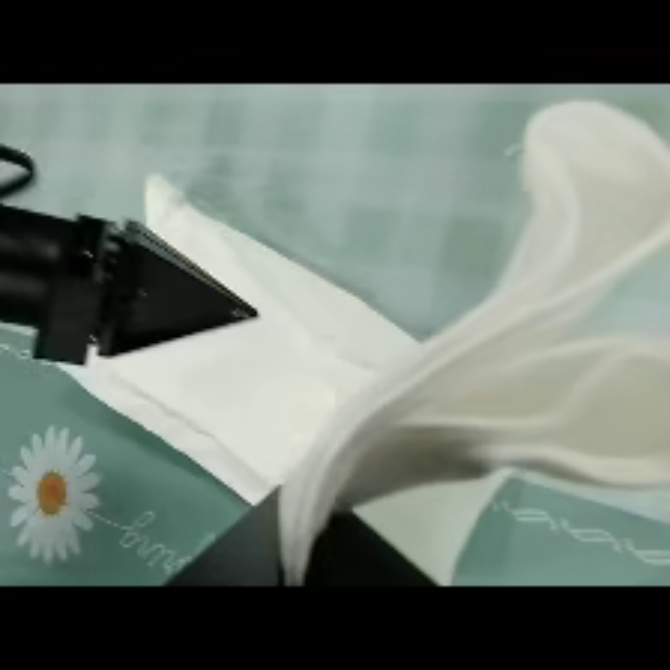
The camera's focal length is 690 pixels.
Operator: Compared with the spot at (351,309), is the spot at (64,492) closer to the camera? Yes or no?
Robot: no
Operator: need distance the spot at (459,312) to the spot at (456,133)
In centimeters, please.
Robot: 12.5 centimeters
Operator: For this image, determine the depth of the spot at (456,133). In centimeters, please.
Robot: 46.7 centimeters
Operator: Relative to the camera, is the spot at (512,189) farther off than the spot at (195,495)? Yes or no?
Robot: no
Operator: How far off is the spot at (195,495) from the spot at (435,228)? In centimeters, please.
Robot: 27.0 centimeters
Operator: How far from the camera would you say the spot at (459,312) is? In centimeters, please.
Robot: 44.9 centimeters
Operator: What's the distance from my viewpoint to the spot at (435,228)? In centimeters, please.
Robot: 46.6 centimeters
